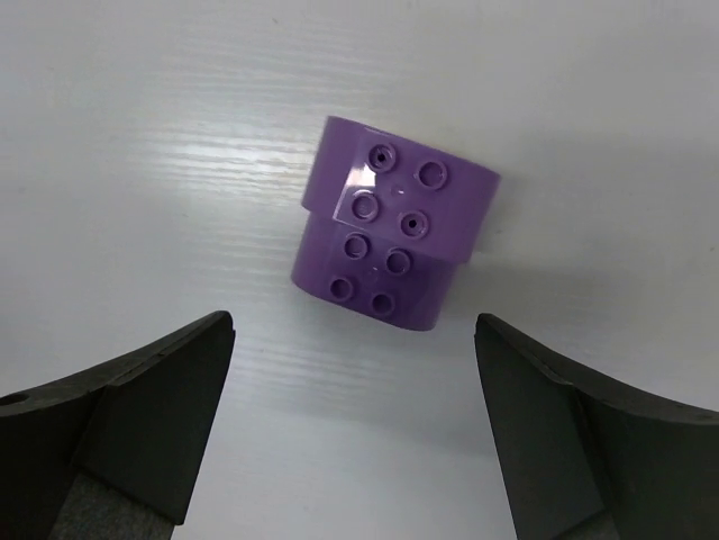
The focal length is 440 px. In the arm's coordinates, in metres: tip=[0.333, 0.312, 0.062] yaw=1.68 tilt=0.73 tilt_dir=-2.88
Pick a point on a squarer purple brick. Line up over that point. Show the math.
Squarer purple brick: at (398, 207)
Where the gripper would land: (355, 319)
Offset right in the picture: about 0.016 m
Offset up in the picture: about 0.038 m
Picture right, in the arm's axes = (cos(yaw), sin(yaw)) = (cos(1.68), sin(1.68)) = (-0.109, 0.994)
Picture up, in the arm's axes = (-sin(yaw), cos(yaw)) = (-0.994, -0.109)
Move = offset right * picture right + offset up * picture up = 0.016 * (-0.109, 0.994) + 0.038 * (-0.994, -0.109) = (-0.040, 0.012) m
Target = tip + move = (0.333, 0.312) + (-0.040, 0.012) = (0.293, 0.324) m
Length of the move = sqrt((-0.040)^2 + 0.012^2) = 0.042 m
Lined up before the move (within 0.02 m)? 0.042 >= 0.02, so no
